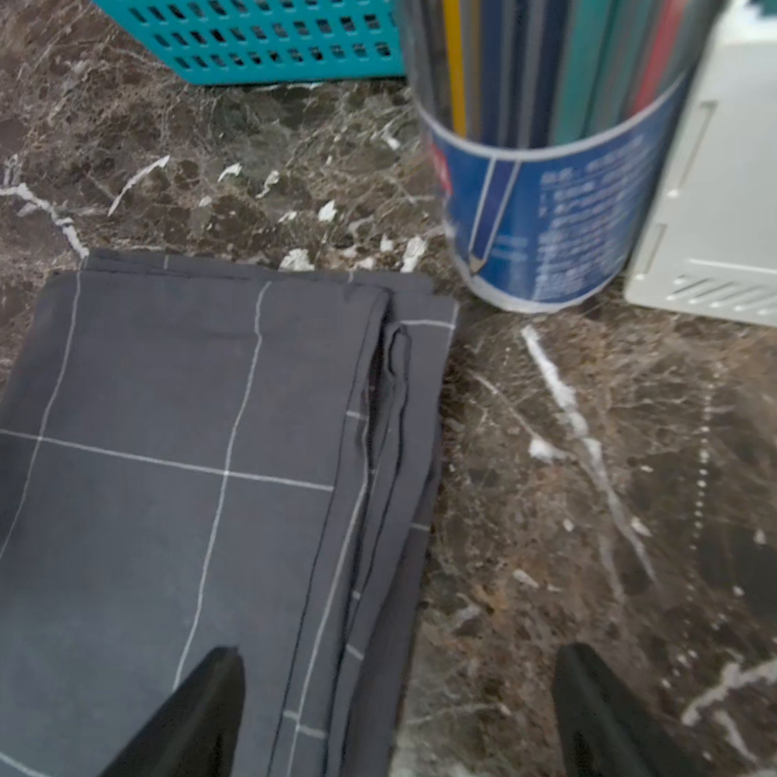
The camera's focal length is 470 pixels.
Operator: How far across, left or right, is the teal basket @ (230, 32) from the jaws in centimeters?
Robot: 7 centimetres to the left
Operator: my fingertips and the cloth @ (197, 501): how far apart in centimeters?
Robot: 10 centimetres
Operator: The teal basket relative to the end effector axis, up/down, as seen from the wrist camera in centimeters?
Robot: 13 centimetres up
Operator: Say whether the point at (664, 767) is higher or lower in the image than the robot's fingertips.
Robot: lower
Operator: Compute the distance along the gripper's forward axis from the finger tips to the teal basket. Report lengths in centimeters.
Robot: 19 centimetres
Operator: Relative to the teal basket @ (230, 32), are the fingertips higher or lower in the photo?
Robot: lower
